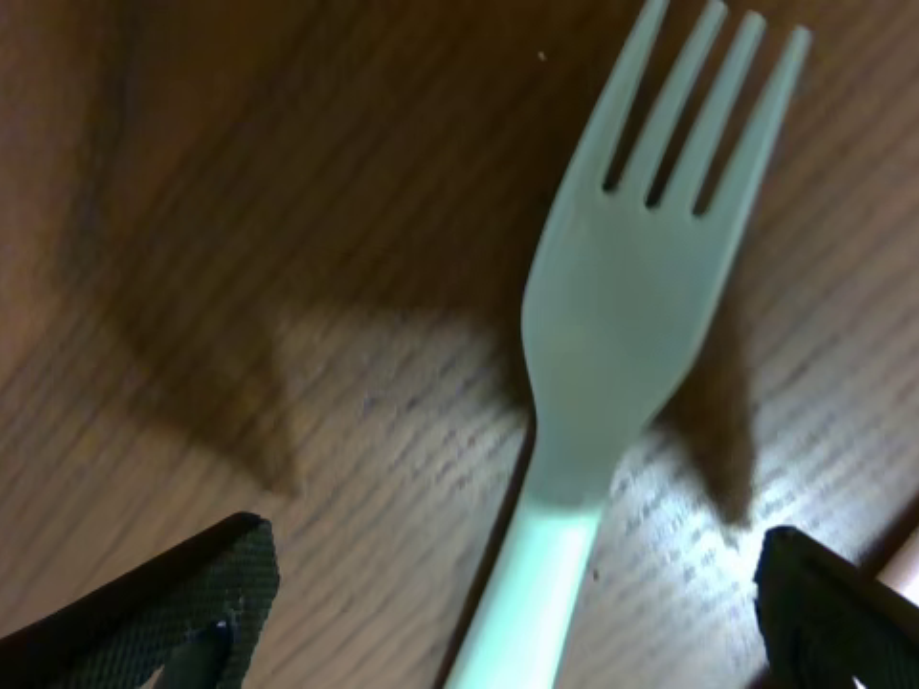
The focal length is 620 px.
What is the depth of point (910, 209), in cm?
8.5
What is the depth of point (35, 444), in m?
0.106
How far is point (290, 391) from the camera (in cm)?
10.0
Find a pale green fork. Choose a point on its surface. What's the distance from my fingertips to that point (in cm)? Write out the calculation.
Where the fingertips would meet: pixel (510, 570), depth ≈ 9.5 cm
Pale green fork: pixel (634, 261), depth ≈ 8.9 cm
Ahead = object depth − fingertip depth = 8.9 − 9.5 = -0.6 cm
Right of the fingertips ≈ 1.8 cm
Down from the fingertips ≈ -4.6 cm
Straight-line distance = √(ahead² + right² + down²) = √((-0.6)² + 1.8² + (-4.6)²) = 5.0 cm
